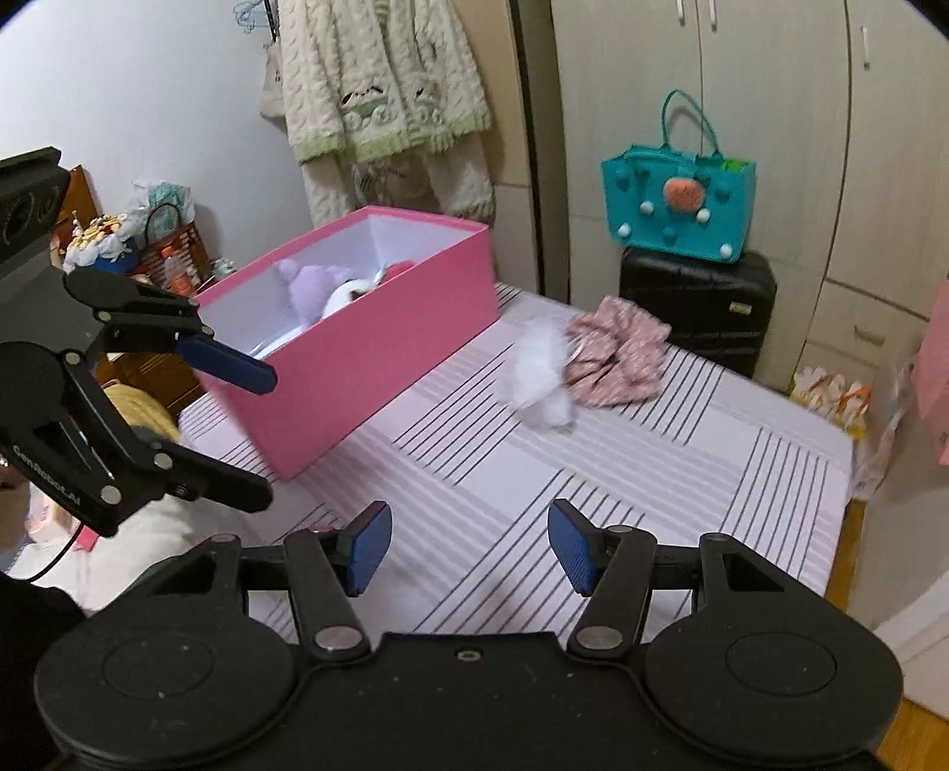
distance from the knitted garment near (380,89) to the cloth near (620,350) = 93 centimetres.
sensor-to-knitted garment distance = 85 centimetres.
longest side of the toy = 9 centimetres.
